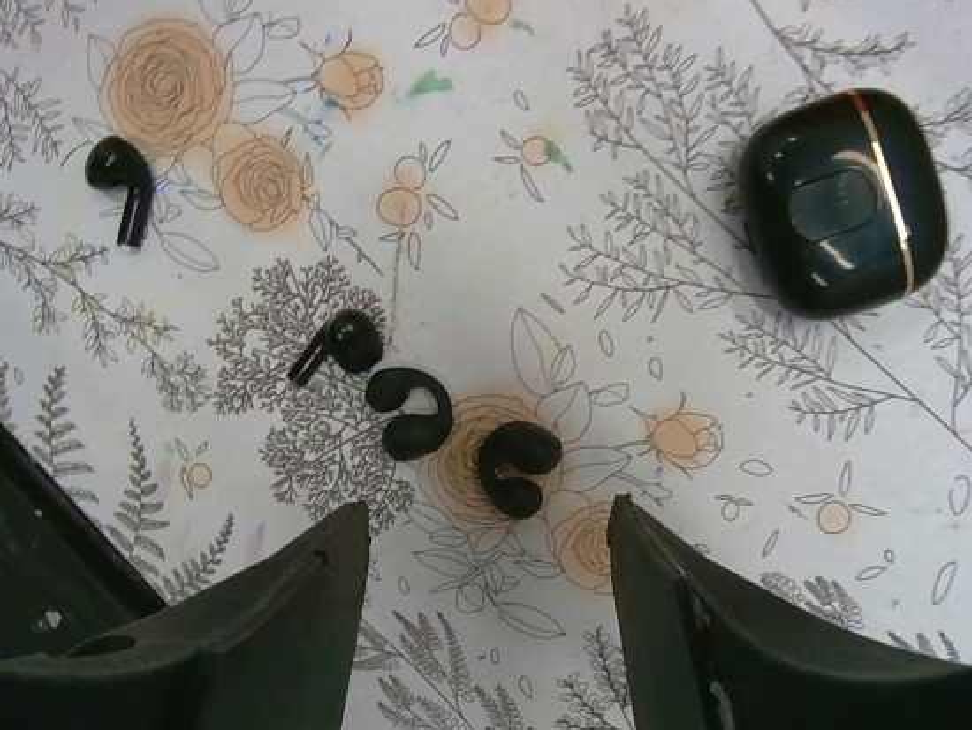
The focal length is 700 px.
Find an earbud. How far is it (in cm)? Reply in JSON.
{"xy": [115, 165], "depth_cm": 19.8}
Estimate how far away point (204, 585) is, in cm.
21.7
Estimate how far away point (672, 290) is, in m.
0.19
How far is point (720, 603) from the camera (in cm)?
9.0
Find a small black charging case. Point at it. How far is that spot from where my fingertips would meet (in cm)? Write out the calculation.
Where the fingertips would meet: pixel (489, 518), depth ≈ 14.9 cm
Small black charging case: pixel (842, 191), depth ≈ 16.4 cm
Ahead = object depth - fingertip depth = 16.4 - 14.9 = 1.5 cm
Right of the fingertips ≈ 8.4 cm
Down from the fingertips ≈ -7.6 cm
Distance = √(ahead² + right² + down²) = √(1.5² + 8.4² + (-7.6)²) = 11.4 cm
